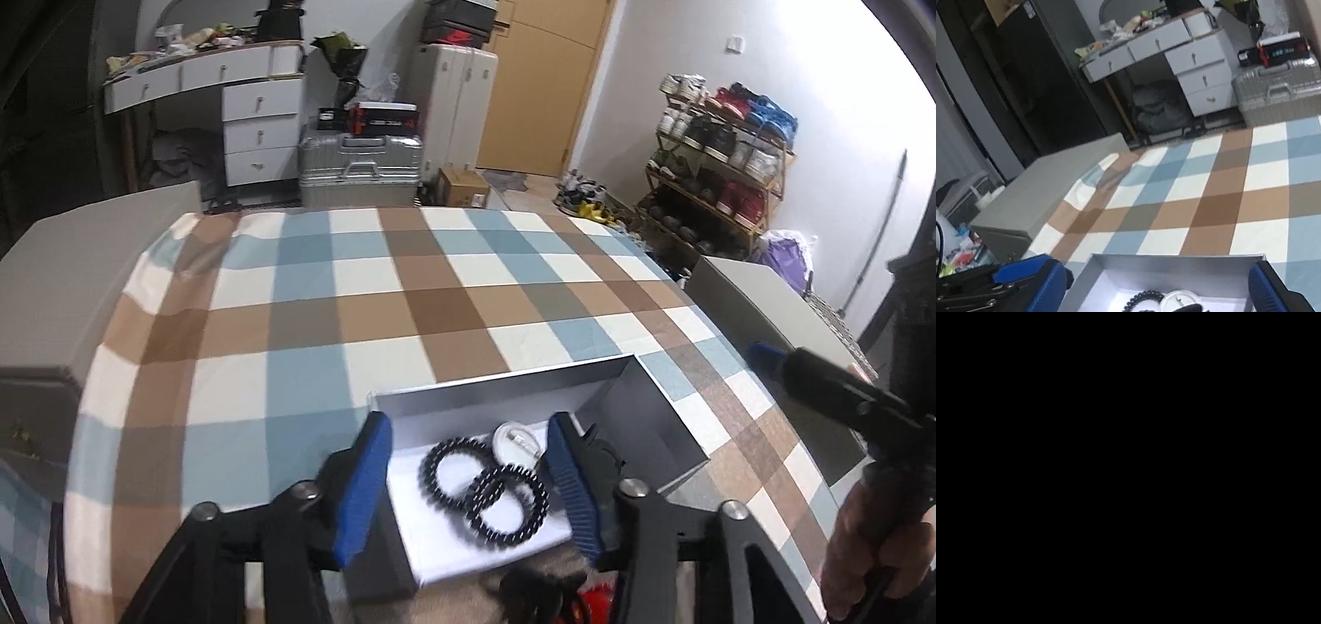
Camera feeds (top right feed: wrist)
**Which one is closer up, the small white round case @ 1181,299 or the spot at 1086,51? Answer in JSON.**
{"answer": "small white round case @ 1181,299"}

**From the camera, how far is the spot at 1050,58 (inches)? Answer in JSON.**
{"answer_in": 77.1}

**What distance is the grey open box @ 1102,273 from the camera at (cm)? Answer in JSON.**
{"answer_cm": 28.8}

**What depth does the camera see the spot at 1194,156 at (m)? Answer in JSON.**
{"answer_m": 0.514}

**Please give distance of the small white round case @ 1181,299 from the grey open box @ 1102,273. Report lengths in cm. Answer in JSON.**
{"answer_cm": 9.5}

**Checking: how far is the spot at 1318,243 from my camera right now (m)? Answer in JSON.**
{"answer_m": 0.218}

